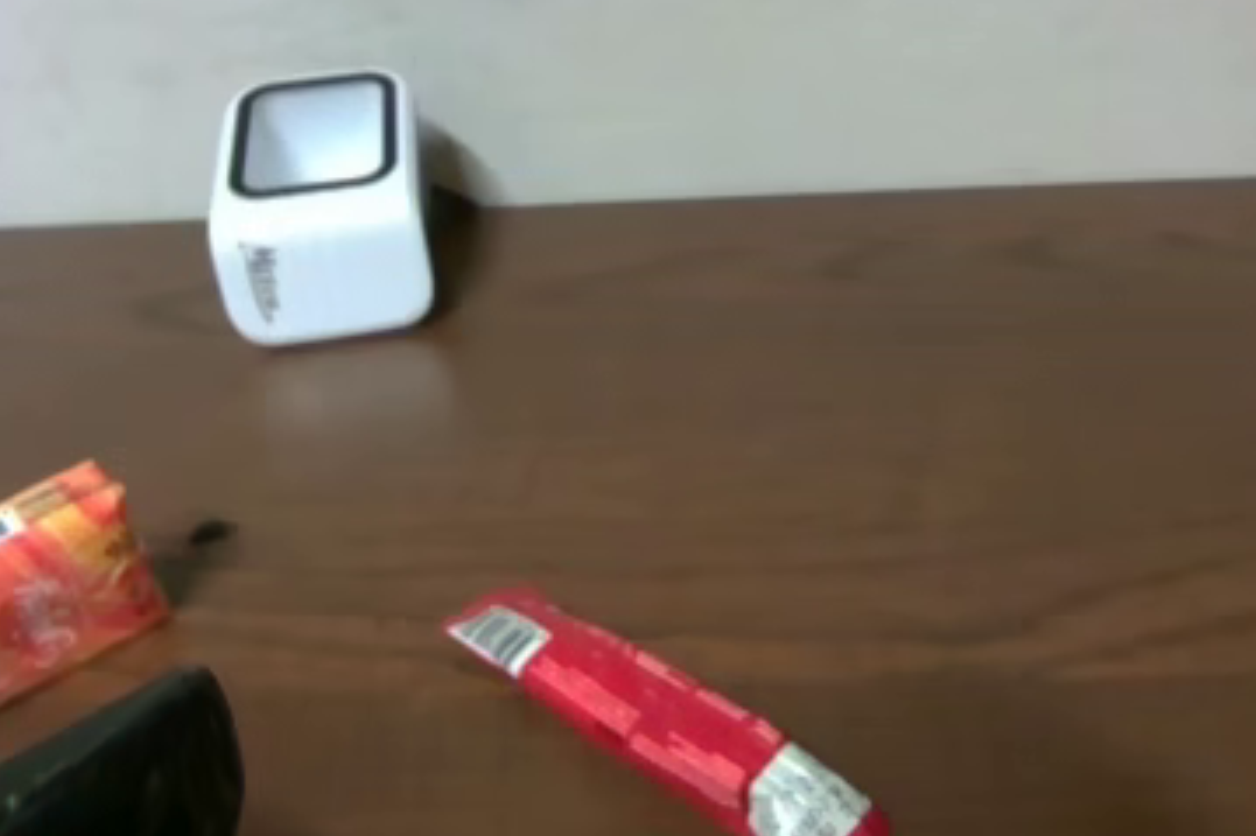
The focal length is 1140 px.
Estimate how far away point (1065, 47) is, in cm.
55.7
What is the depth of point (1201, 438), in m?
0.398
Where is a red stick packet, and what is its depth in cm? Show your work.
Location: (638, 704)
Opposite edges: (648, 767), (707, 689)
Span in the image = sqrt((707 - 648)**2 + (767 - 689)**2) = 98 px
Real span ~ 2.3 cm
Depth = focal length * real span / span in the image = 1140 * 2.3 / 98 = 26.8 cm
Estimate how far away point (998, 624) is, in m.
0.328
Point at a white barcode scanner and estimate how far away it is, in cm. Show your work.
Location: (320, 173)
Opposite edges: (210, 221), (425, 194)
Span in the image = sqrt((425 - 210)**2 + (221 - 194)**2) = 217 px
Real span ~ 8.7 cm
Depth = focal length * real span / span in the image = 1140 * 8.7 / 217 = 45.7 cm
